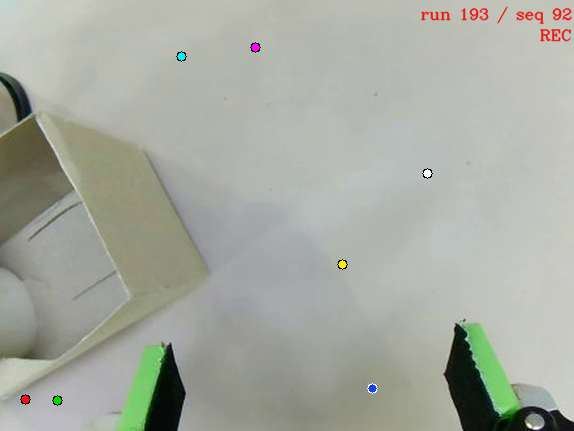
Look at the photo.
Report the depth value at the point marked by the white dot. 9.1 in.
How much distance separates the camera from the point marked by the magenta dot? 9.8 in.
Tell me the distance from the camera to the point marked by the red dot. 9.9 in.
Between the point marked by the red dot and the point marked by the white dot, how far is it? 10.8 in.
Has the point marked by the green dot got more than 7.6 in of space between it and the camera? Yes.
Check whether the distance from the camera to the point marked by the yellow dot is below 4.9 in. No.
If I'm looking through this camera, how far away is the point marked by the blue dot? 8.9 in.
